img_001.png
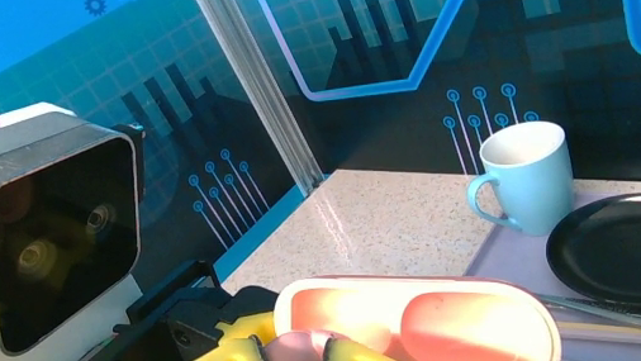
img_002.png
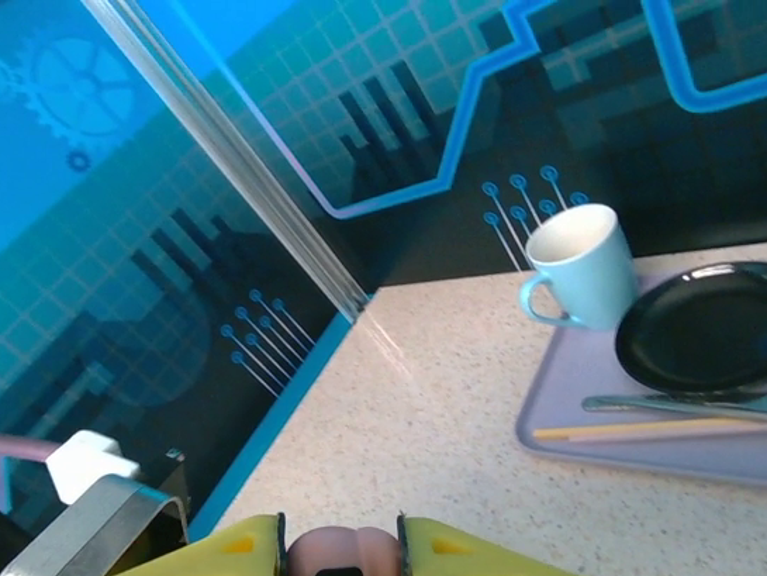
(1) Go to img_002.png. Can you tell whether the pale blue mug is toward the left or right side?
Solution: right
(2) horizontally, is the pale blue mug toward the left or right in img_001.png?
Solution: right
